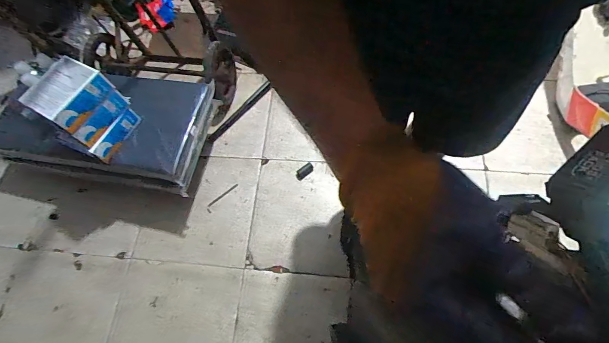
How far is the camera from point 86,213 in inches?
47.02

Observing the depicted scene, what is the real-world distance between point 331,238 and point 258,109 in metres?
0.59

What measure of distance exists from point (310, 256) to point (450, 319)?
869 mm

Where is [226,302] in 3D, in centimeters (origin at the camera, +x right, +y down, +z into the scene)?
(-24.8, 41.7, 107.5)

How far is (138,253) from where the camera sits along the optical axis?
1144 millimetres

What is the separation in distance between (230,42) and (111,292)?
998 millimetres

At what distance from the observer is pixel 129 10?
1479mm

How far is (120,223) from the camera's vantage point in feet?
4.10

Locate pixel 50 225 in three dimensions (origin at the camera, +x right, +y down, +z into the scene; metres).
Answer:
(-0.918, 0.194, 1.217)

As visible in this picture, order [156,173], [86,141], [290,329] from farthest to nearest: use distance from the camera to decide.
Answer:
[156,173] > [290,329] > [86,141]

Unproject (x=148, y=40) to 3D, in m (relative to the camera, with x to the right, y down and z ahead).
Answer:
(-0.705, -0.594, 1.528)

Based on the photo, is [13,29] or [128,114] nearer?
[128,114]

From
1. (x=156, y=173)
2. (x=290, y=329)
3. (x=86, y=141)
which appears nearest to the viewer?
(x=86, y=141)

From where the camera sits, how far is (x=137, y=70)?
1420 mm

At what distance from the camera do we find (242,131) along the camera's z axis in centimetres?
133.5

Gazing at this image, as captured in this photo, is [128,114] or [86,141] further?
[128,114]

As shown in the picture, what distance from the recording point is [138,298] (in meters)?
1.10

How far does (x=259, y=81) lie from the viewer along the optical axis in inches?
55.27

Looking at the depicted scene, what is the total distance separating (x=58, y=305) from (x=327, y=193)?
95.4 cm

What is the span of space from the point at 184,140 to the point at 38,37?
2.753 feet

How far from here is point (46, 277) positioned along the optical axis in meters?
1.13

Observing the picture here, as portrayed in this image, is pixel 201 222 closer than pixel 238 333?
No

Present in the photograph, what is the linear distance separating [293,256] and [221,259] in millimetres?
240
